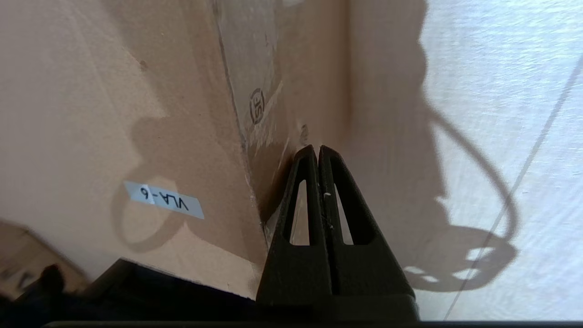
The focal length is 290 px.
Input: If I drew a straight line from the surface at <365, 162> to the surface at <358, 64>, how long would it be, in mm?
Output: 94 millimetres
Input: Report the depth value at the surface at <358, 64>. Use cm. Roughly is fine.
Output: 21 centimetres
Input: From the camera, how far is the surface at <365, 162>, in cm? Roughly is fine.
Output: 27 centimetres
